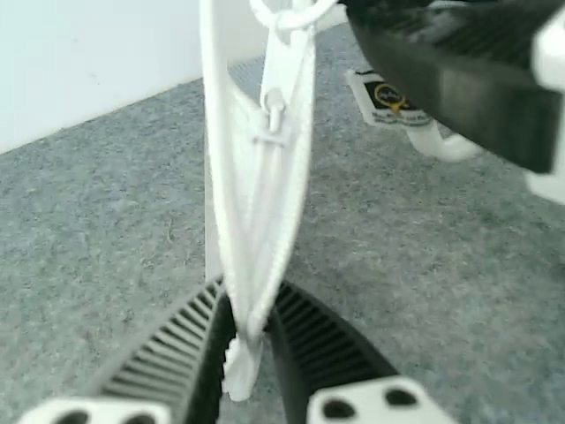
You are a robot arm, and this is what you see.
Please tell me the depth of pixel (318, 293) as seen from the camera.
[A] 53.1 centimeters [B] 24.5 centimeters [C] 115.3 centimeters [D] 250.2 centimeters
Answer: B
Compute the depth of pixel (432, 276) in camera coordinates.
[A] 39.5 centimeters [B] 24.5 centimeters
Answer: B
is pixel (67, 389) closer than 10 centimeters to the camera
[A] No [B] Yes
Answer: A
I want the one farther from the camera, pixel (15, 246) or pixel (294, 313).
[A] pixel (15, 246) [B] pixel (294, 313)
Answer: A
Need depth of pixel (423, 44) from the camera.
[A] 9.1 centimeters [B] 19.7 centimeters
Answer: A
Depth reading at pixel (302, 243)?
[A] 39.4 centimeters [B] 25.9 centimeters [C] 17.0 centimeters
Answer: B
